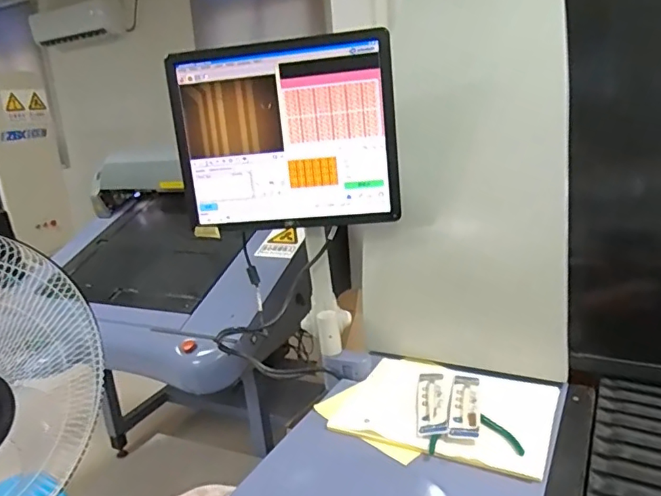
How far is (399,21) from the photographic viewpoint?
105.5 cm

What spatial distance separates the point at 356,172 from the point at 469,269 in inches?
11.03

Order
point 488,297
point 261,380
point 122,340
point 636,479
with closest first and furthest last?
point 636,479 < point 488,297 < point 122,340 < point 261,380

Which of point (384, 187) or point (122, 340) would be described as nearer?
point (384, 187)

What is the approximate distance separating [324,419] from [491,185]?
48.7 cm

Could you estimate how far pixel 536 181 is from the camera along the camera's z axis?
0.865 m

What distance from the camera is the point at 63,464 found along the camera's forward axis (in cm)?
79.0

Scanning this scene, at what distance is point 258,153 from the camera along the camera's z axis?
877 mm

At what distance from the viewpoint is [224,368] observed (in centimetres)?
147.3

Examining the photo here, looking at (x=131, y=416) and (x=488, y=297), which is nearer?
(x=488, y=297)

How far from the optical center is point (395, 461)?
718 mm

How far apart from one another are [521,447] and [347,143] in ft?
1.701

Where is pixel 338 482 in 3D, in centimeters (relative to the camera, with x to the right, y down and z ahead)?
(1.0, 30.9, 68.4)

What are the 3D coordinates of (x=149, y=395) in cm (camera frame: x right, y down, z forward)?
(-82.9, 67.3, 237.0)

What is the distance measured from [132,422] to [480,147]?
206.3cm

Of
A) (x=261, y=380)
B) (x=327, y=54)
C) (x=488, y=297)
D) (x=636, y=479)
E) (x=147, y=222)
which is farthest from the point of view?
(x=147, y=222)

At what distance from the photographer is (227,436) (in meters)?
2.613

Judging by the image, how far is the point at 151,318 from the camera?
154.5 centimetres

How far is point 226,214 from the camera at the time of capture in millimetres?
910

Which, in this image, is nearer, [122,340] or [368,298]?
[368,298]

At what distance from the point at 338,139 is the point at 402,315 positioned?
0.368 meters

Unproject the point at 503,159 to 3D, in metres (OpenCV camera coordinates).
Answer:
(0.297, -0.152, 0.891)

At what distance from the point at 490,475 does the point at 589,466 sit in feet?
0.436
